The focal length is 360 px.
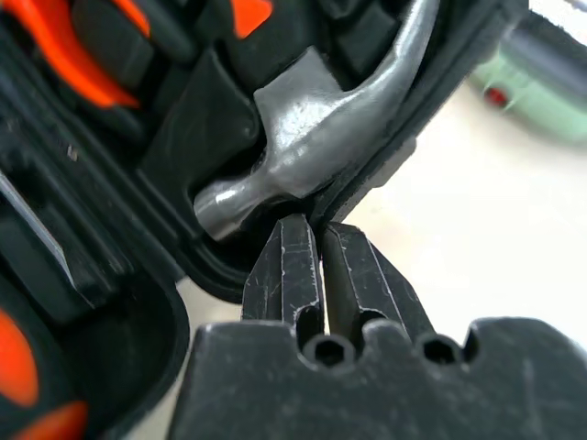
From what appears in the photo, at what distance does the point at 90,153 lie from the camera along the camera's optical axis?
0.14 meters

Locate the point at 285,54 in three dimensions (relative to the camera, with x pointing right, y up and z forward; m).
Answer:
(-0.002, 0.050, 0.111)

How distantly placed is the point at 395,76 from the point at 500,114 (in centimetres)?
29.3

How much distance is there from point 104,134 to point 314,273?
117 mm

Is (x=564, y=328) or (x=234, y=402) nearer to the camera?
(x=234, y=402)

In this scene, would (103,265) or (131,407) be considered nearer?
(131,407)

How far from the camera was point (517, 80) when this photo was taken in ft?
0.98

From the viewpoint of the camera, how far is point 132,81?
139 mm

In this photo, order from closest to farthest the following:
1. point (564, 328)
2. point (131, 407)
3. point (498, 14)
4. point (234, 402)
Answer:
point (234, 402) < point (498, 14) < point (131, 407) < point (564, 328)

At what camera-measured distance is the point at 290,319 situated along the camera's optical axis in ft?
0.20

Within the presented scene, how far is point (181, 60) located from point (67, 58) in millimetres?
47

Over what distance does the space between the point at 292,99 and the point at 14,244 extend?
104 millimetres

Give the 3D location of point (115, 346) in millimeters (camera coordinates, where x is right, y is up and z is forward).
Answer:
(-58, -43, 119)

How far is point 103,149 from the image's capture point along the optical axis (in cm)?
14.2

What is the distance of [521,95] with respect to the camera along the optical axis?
0.991ft

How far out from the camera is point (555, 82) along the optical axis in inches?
11.94

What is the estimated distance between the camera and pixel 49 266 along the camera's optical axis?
0.399 feet

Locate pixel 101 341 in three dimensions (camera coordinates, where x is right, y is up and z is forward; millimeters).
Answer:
(-63, -42, 119)

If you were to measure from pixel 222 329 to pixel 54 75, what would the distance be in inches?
5.92

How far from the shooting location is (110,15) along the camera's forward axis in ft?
0.44

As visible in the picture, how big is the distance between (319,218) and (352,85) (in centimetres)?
4.0

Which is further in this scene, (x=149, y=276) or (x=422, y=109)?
(x=149, y=276)

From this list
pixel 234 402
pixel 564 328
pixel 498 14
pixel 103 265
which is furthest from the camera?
pixel 564 328
